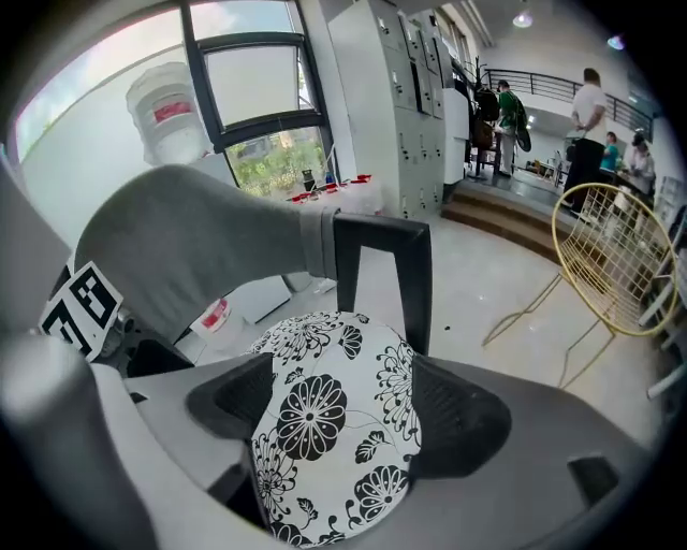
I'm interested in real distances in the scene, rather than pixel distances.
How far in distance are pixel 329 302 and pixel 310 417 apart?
752 mm

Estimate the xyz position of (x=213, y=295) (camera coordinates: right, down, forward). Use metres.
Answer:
(-0.236, 0.031, 0.263)

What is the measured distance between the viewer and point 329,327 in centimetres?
28.2

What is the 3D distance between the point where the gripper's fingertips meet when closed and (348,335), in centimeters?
15.4

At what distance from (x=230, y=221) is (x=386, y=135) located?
1.16m

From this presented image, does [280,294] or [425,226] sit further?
[280,294]

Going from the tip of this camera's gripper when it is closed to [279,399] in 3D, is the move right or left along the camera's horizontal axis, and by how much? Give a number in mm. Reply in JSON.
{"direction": "left", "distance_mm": 74}

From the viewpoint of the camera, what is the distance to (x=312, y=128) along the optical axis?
115.9 cm

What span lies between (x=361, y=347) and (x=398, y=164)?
1171 mm

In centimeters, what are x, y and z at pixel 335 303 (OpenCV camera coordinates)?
(-1.5, 13.3, 89.9)

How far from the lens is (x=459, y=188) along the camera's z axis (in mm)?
1458

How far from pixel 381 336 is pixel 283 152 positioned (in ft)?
5.21

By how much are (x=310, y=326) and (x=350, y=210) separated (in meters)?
0.98

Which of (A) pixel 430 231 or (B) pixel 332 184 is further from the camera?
(A) pixel 430 231

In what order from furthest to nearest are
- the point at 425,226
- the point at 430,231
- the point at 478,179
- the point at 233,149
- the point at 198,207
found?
the point at 478,179 → the point at 430,231 → the point at 233,149 → the point at 198,207 → the point at 425,226

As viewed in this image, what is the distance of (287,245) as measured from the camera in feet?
0.80

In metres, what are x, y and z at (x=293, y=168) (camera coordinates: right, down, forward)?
(-0.403, -1.010, 1.279)

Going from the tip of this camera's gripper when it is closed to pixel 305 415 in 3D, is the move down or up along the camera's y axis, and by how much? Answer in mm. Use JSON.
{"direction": "down", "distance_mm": 114}

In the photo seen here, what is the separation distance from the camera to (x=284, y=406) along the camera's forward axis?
179mm

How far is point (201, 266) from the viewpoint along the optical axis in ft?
0.76

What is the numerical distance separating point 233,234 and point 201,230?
0.179 feet

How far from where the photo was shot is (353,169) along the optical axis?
1231 millimetres

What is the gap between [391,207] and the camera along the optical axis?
116.7 centimetres

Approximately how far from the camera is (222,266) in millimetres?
251

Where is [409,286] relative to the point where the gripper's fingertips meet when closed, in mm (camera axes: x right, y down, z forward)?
(84, -46, 61)

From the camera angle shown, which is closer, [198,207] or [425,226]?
[425,226]

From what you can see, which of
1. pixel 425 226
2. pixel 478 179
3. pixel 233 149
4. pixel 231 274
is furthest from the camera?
pixel 478 179
